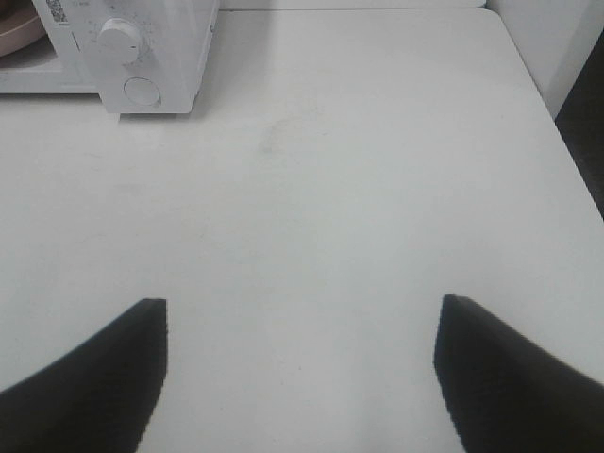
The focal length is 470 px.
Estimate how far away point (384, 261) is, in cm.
39.2
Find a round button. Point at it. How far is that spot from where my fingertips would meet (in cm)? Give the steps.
Where the fingertips would meet: pixel (302, 330), depth ~ 12.0 cm
Round button: pixel (142, 90), depth ~ 46.5 cm
Forward = object depth - fingertip depth = 46.5 - 12.0 = 34.5 cm
Right of the fingertips ~ -15.7 cm
Down from the fingertips ~ -14.6 cm
Total distance = sqrt(forward**2 + right**2 + down**2) = sqrt(34.5**2 + (-15.7)**2 + (-14.6)**2) = 40.6 cm
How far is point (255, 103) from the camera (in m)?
0.530
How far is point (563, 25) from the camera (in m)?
0.502
